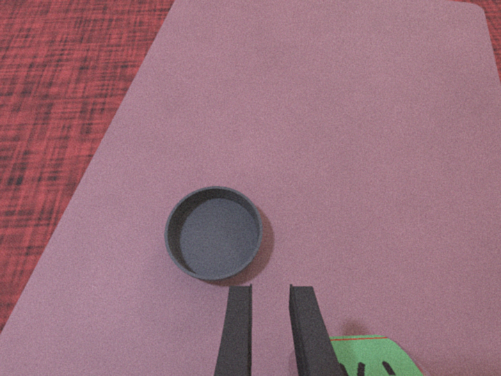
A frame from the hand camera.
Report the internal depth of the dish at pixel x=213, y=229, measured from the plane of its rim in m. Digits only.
0.011

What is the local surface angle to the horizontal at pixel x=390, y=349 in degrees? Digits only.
65

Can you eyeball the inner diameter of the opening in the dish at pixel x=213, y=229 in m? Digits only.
0.047

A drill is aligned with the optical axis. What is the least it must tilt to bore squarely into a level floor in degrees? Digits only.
27

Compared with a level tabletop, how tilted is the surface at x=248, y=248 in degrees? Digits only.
0

